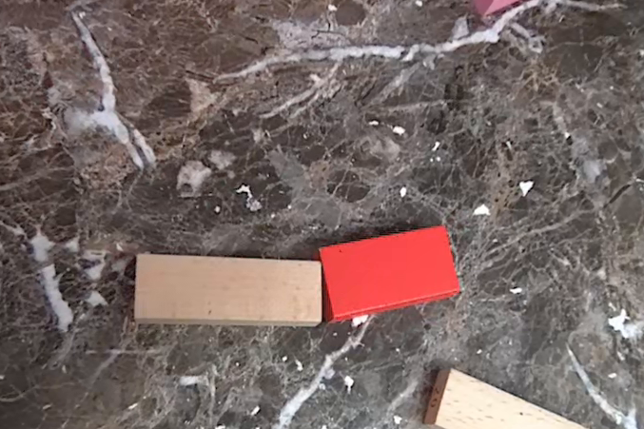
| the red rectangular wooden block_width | 3.1 cm |
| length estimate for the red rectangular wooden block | 6.2 cm |
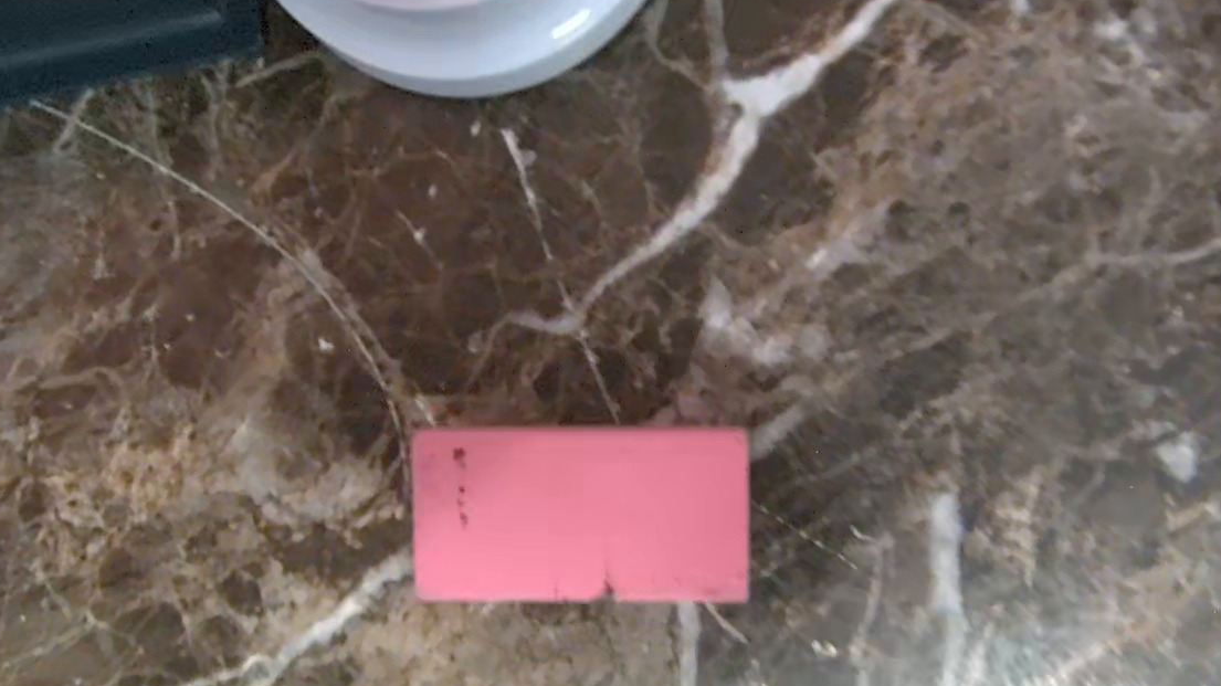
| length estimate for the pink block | 6.1 cm |
